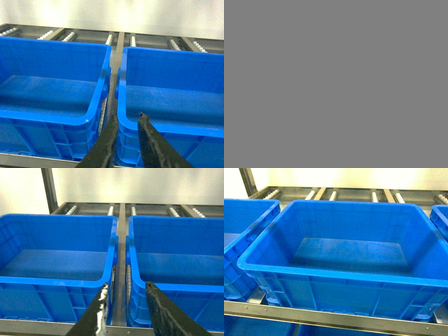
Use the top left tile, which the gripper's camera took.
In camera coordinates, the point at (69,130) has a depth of 24 centimetres.
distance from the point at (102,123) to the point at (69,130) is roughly 16 centimetres
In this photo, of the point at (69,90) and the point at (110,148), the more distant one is the point at (69,90).
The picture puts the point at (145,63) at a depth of 49 centimetres.
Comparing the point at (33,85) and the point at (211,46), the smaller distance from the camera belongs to the point at (33,85).
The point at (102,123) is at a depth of 39 centimetres.
